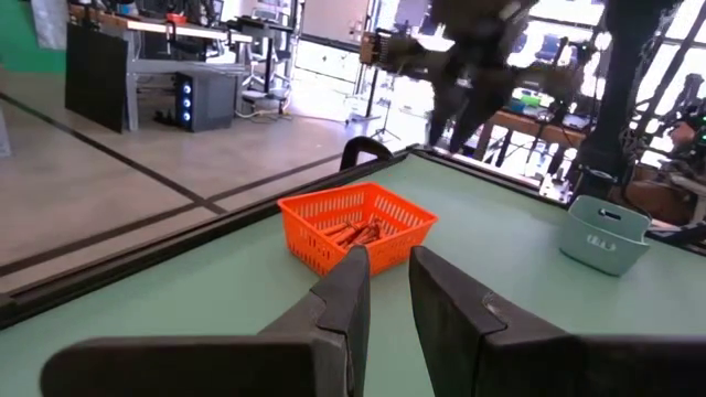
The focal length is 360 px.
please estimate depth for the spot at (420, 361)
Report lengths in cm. 31.1
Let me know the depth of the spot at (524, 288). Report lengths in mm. 443
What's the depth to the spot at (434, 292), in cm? 8.0
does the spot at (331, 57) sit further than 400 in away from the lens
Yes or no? No
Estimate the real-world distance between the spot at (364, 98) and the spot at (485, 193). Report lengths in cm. 336.2
